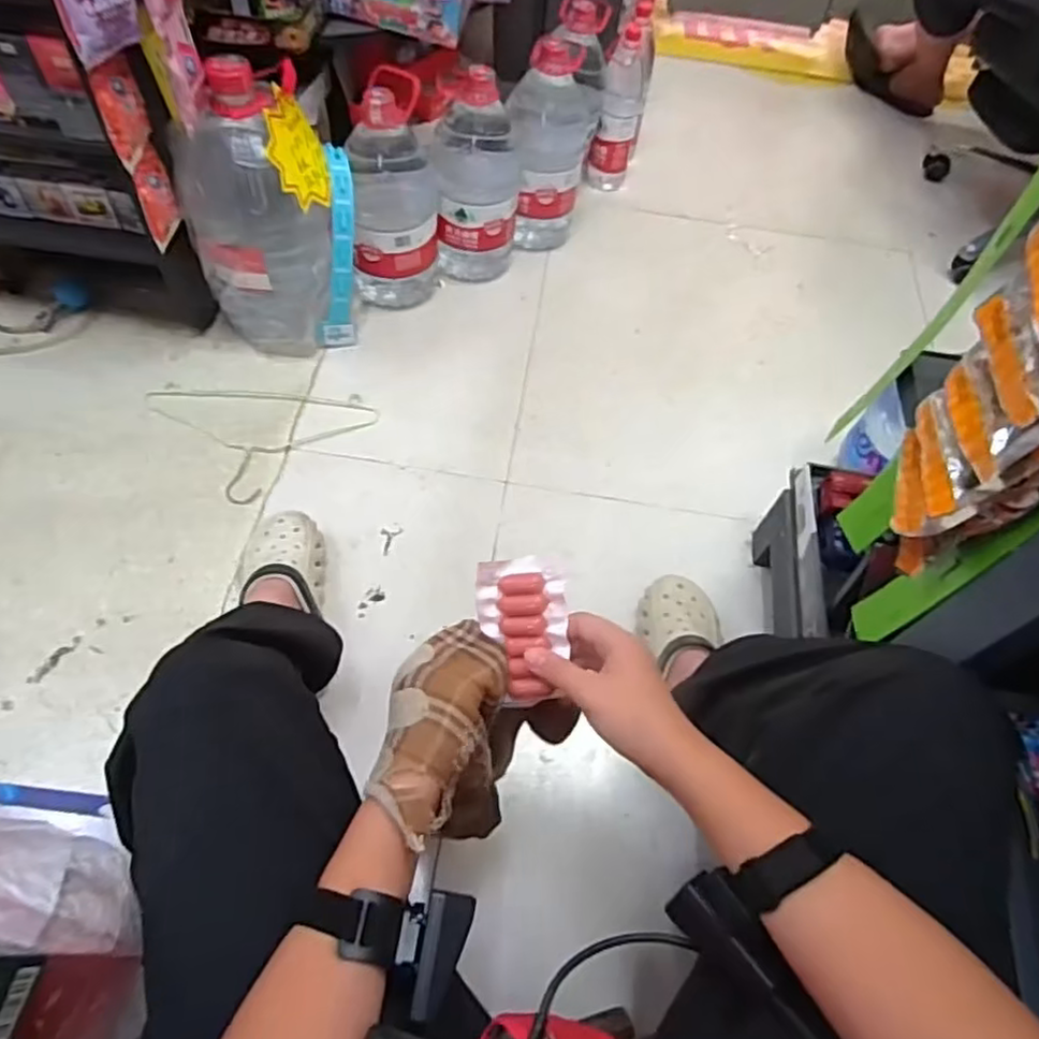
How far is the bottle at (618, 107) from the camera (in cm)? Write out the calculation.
Endpoints: (637, 23), (602, 190)
Physical span ≈ 36.5 cm
Span in the image = sqrt((637 - 602)^2 + (190 - 23)^2) = 171 px
Focal length ≈ 710 px
Distance from the camera = focal length * physical span / span in the image = 710 * 36.5 / 171 = 151.5 cm
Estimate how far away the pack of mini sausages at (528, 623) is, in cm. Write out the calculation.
Endpoints: (515, 559), (533, 705)
Physical span ≈ 11.0 cm
Span in the image = sqrt((533 - 515)^2 + (705 - 559)^2) = 147 px
Distance from the camera = focal length * physical span / span in the image = 710 * 11.0 / 147 = 53.1 cm
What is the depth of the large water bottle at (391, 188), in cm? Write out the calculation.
Endpoints: (382, 66), (401, 310)
Physical span ≈ 43.6 cm
Span in the image = sqrt((401 - 382)^2 + (310 - 66)^2) = 245 px
Distance from the camera = focal length * physical span / span in the image = 710 * 43.6 / 245 = 126.4 cm
